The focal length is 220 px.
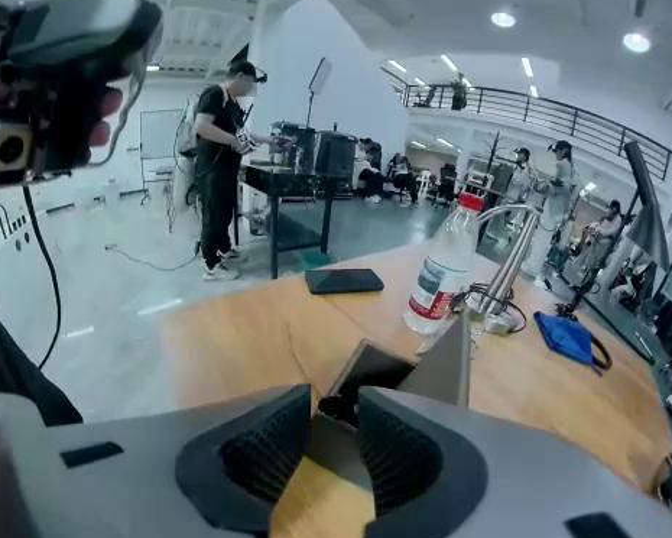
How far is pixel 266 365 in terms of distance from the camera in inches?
10.17

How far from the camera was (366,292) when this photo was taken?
0.427 m

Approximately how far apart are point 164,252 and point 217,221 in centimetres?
99.2

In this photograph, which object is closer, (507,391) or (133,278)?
(507,391)

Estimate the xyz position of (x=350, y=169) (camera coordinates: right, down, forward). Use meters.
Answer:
(0.245, -1.698, 3.594)

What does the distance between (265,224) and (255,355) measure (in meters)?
1.943

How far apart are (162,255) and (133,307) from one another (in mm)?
838

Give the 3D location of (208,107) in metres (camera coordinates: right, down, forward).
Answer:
(-0.811, -1.056, 1.132)

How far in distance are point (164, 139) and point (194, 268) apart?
3.534 m

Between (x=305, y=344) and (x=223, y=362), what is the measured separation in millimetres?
114

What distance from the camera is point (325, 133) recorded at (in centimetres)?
293.0

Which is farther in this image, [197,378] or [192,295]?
[192,295]

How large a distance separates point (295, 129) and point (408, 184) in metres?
2.618

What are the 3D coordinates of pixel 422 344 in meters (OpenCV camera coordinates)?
(0.138, 0.119, 0.320)

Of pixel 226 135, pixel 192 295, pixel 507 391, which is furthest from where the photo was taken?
pixel 192 295

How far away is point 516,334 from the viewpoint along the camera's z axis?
37.5 centimetres

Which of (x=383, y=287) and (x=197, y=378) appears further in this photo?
(x=383, y=287)

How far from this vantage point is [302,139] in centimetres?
270.8

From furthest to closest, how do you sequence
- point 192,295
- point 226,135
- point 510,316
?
point 192,295, point 226,135, point 510,316

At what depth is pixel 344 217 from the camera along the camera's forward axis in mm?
3062

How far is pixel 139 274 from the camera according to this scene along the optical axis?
1632 millimetres

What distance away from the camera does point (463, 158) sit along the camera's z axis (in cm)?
427.0

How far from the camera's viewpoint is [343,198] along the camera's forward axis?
3.810 metres
